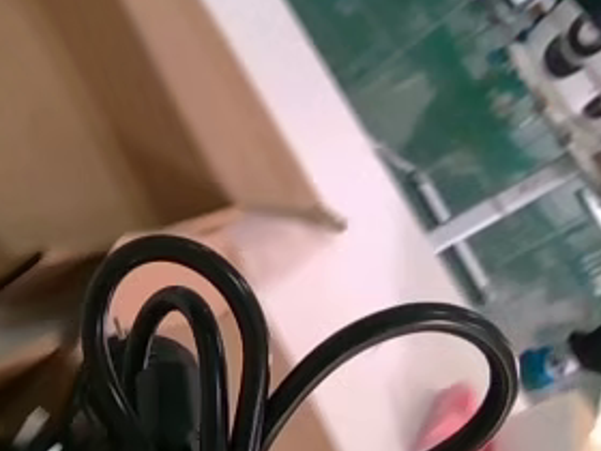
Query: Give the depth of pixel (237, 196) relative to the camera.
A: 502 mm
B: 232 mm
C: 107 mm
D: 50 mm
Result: A
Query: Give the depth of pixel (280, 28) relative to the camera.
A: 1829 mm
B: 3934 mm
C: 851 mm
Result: C
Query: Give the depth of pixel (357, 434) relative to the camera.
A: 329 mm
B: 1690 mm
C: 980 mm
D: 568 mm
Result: D
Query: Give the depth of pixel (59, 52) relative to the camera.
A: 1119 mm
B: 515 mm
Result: B
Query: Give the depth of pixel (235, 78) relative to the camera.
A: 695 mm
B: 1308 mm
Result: A
